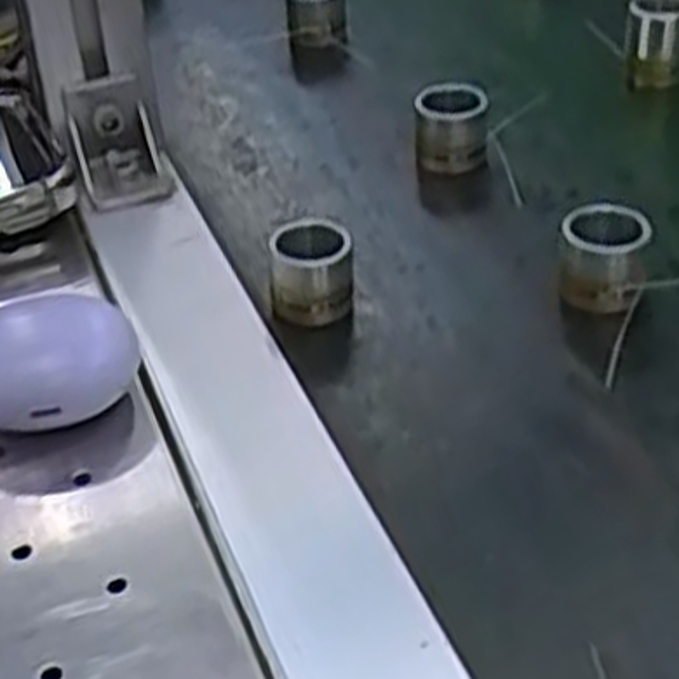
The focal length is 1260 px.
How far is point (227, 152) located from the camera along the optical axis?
1.513ft

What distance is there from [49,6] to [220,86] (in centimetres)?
9.2

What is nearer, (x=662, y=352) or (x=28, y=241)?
(x=662, y=352)

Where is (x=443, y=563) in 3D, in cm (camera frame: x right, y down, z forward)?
(2.5, 5.4, 30.9)

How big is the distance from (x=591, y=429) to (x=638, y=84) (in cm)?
19.4

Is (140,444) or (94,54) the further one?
(94,54)

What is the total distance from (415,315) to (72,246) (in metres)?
0.123

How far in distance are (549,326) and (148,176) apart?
15.3 centimetres

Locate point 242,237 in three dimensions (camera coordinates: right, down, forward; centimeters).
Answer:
(-3.3, -3.4, 42.6)

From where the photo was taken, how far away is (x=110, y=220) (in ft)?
1.429

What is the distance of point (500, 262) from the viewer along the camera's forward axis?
0.411 metres

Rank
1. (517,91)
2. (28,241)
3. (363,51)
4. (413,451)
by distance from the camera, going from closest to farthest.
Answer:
(413,451)
(28,241)
(517,91)
(363,51)

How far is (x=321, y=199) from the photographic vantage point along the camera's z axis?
44.0 cm

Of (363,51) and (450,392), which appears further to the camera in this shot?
(363,51)

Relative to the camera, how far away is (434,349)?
1.233 feet

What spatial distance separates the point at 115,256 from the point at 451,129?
12.4 centimetres

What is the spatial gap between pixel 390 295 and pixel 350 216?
4.6 cm

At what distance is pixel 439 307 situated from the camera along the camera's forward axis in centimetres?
39.1

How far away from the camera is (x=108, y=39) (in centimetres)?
43.1

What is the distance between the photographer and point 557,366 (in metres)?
0.365

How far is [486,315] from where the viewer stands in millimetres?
388

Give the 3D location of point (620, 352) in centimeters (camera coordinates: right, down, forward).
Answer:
(7.9, 0.4, 36.5)

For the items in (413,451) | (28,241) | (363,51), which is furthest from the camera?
(363,51)
